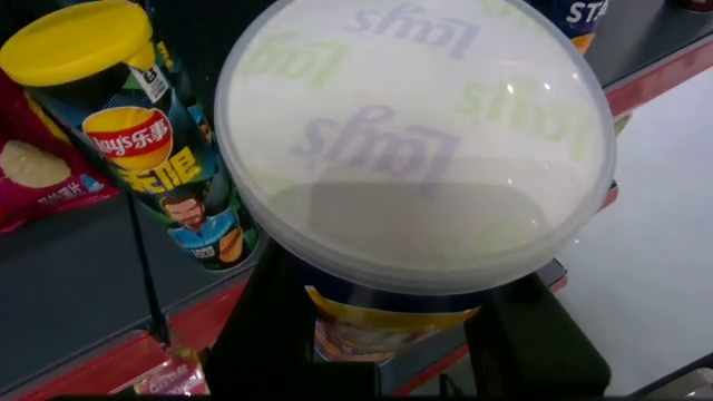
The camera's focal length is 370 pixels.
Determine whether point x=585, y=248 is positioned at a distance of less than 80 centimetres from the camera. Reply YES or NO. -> NO
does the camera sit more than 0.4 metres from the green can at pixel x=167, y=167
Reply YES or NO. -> NO
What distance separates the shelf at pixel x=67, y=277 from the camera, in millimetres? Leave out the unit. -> 336
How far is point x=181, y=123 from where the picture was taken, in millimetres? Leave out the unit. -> 204
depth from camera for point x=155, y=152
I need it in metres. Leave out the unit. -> 0.199
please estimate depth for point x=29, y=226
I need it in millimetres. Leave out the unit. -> 376
